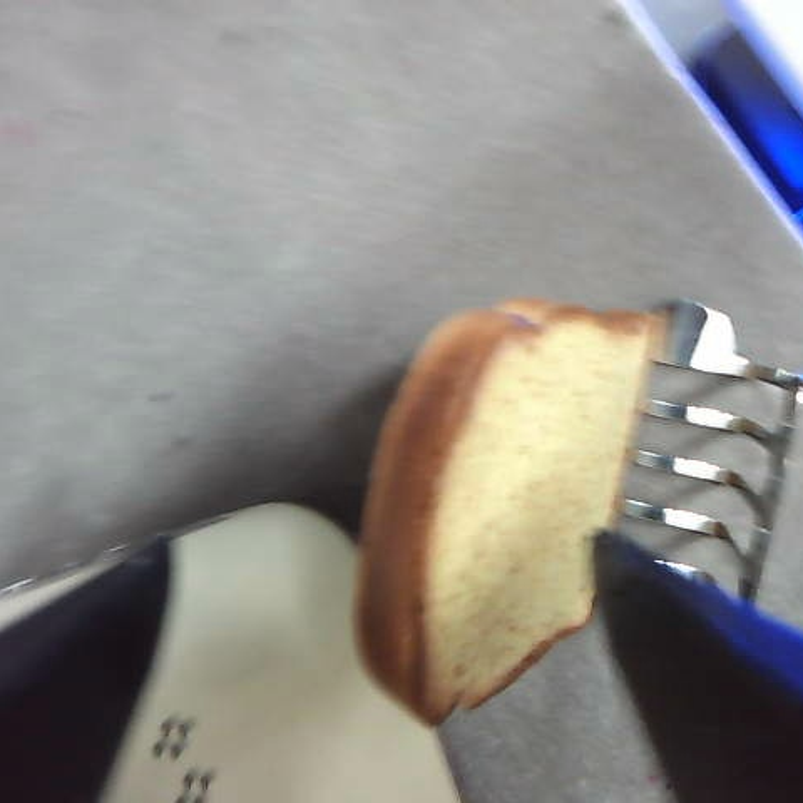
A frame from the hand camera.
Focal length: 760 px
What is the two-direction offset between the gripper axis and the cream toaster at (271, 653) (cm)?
It needs 3.5 cm left and 8.0 cm down.
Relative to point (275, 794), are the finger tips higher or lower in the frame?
The finger tips are higher in the frame.
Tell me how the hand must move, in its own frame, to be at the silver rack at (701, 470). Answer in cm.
Shift 11.3 cm right, 4.8 cm down and 14.2 cm forward.
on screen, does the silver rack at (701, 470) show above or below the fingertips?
In the camera image, the silver rack at (701, 470) is above the fingertips.
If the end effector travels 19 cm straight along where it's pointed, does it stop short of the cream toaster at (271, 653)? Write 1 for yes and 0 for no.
0
